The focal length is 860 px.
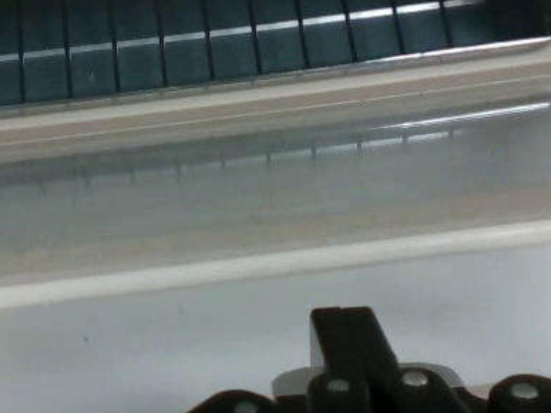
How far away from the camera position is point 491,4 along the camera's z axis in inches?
17.70

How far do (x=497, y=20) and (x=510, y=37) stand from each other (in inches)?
0.42

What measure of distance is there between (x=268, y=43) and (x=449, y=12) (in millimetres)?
92

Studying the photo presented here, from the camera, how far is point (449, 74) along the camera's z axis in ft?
1.435

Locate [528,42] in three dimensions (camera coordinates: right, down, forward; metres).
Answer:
(0.125, -0.081, 0.446)

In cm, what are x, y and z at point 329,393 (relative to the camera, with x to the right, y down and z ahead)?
(0.9, 3.1, 14.2)

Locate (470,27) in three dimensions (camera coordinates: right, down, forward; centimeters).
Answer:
(9.6, -8.9, 44.6)

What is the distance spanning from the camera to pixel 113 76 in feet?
1.423

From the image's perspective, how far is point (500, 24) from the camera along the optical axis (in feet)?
1.467

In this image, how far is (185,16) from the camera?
44.3 cm

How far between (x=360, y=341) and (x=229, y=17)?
0.982ft

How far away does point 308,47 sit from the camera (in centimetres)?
44.1

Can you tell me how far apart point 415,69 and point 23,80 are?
0.641ft

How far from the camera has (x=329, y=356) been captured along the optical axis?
0.167m

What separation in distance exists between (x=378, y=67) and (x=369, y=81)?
0.034 ft

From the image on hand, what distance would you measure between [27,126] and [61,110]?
0.019 m

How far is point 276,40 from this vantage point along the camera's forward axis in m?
0.441

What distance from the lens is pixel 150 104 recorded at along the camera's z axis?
0.425 meters
